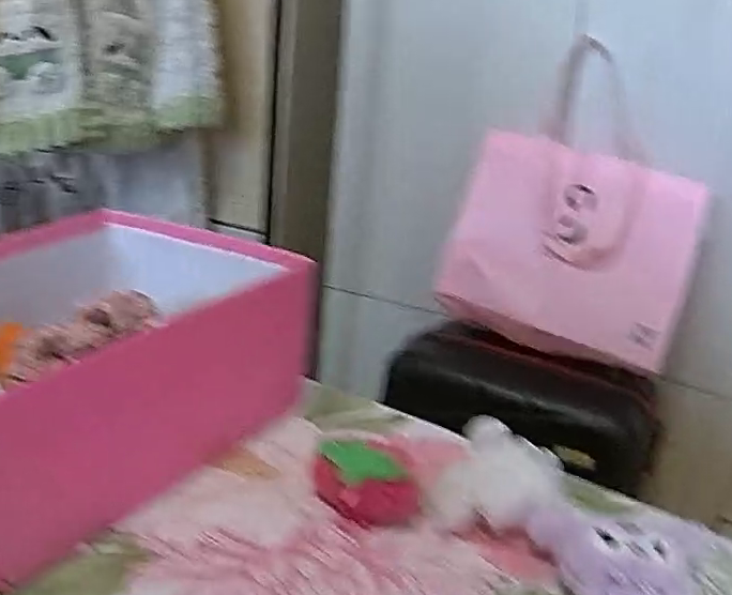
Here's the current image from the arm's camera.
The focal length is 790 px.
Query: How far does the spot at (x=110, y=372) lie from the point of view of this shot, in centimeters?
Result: about 38.7 centimeters
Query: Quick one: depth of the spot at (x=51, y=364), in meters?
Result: about 0.511 meters
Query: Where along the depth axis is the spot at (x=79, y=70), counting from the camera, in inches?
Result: about 44.5 inches
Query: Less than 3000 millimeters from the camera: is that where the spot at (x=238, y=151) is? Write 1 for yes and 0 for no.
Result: 1
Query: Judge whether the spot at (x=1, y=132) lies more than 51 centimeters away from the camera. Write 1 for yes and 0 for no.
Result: 1
